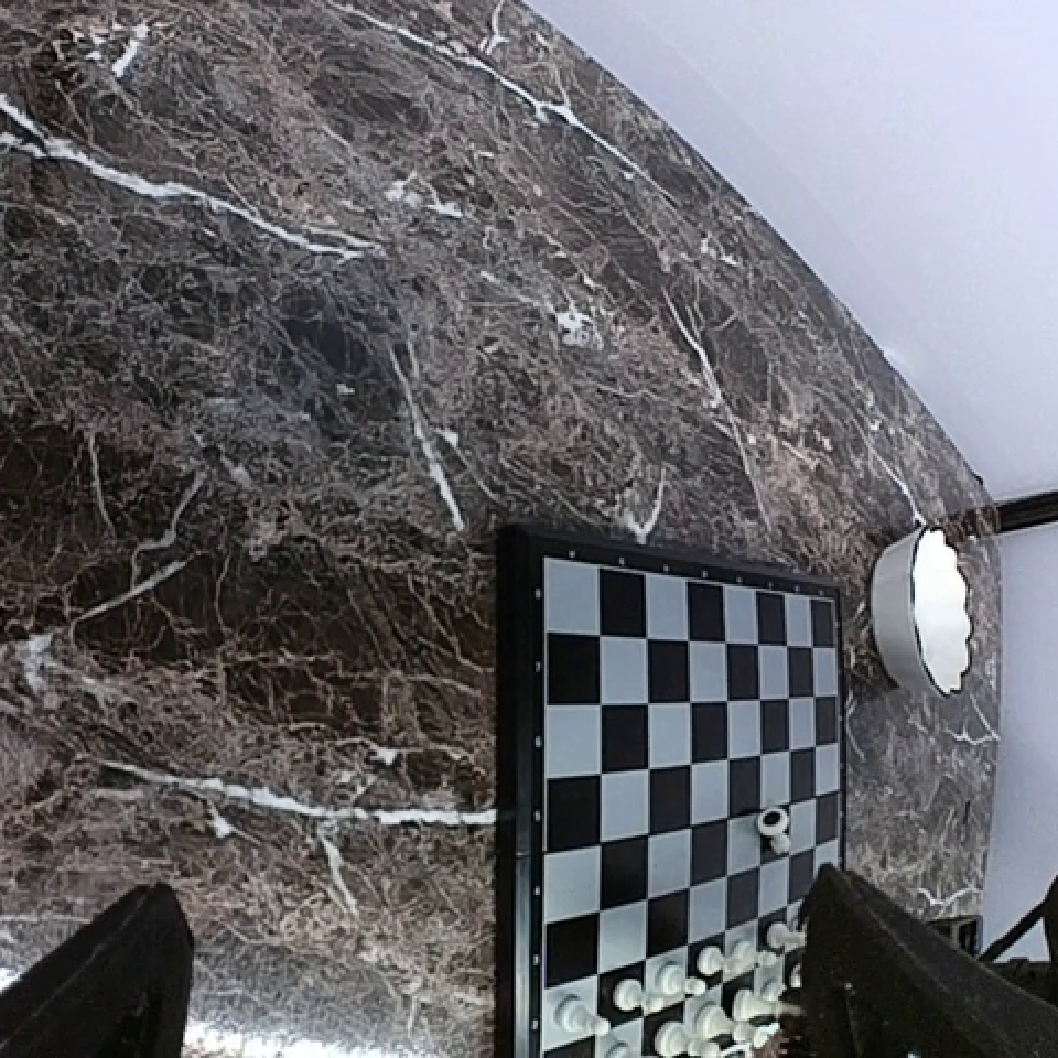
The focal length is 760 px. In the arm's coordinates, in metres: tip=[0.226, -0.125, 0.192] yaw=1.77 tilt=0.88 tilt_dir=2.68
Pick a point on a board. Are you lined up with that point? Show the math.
Board: pixel (671, 682)
Going straight down, the gripper lands at: (176, 794)
Gap right in the image ≈ 0.230 m
Gap up in the image ≈ 0.043 m
Image right, in the arm's axes = (cos(yaw), sin(yaw)) = (cos(1.77), sin(1.77)) = (-0.198, 0.980)
Image up, in the arm's axes = (-sin(yaw), cos(yaw)) = (-0.980, -0.198)
Move = gap right × image right + gap up × image up = 0.230 × (-0.198, 0.980) + 0.043 × (-0.980, -0.198) = (-0.088, 0.217) m
New position = tip + move = (0.226, -0.125) + (-0.088, 0.217) = (0.138, 0.092) m
Length of the move = √((-0.088)² + 0.217²) = 0.234 m
Lined up (within 0.02 m)? 0.234 ≥ 0.02, so no
